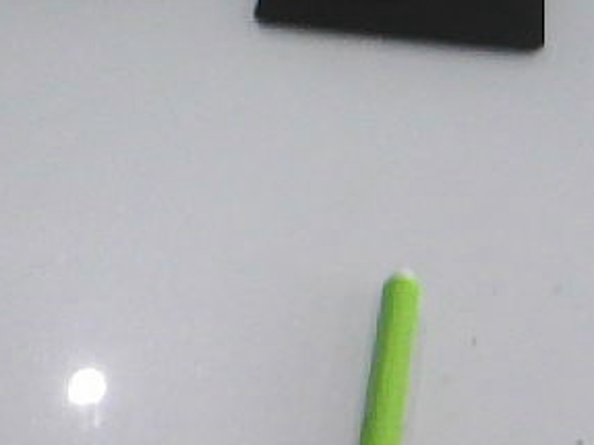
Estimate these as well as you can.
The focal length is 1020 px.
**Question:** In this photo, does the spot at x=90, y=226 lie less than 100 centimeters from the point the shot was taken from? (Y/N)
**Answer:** Y

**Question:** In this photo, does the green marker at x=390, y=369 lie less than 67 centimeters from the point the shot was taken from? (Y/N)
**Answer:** Y

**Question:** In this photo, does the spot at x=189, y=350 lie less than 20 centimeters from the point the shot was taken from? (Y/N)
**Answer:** N

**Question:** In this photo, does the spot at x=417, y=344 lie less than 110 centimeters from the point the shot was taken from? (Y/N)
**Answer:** Y

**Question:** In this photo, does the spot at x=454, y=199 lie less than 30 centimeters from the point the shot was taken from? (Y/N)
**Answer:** N

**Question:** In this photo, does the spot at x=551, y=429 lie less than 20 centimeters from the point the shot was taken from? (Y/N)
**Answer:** N

